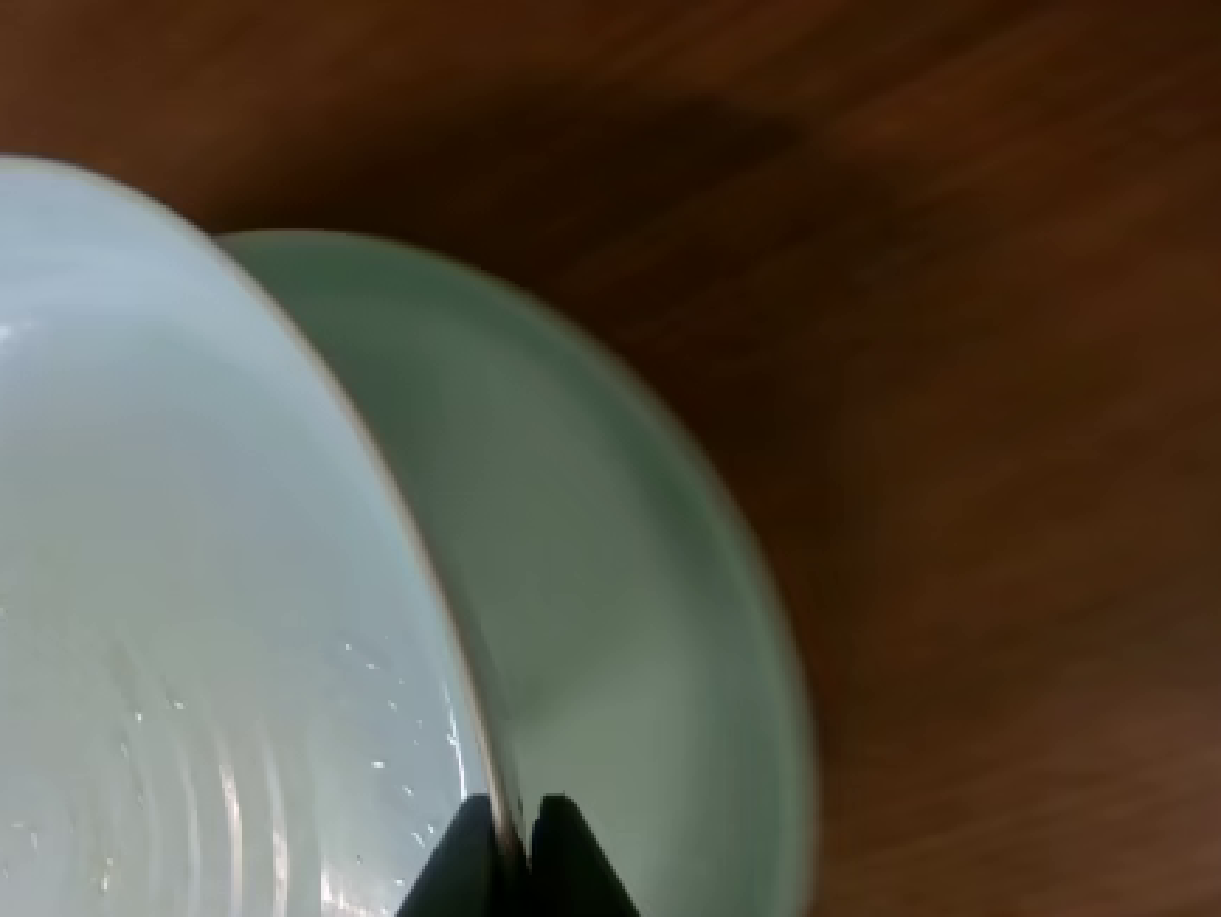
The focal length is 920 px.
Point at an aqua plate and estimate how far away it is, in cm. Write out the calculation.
Pixel: (611, 620)
Edge pixels: (480, 629), (733, 500)
Size in the image = √((733 - 480)² + (629 - 500)²) = 284 px
Physical size ≈ 5.1 cm
Depth = focal length × physical size / size in the image = 920 × 5.1 / 284 = 16.5 cm
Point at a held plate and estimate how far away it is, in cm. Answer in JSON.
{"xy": [49, 648], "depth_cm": 12.8}
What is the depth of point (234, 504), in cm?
11.8
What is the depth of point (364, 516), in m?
0.113
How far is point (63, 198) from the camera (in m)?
0.123
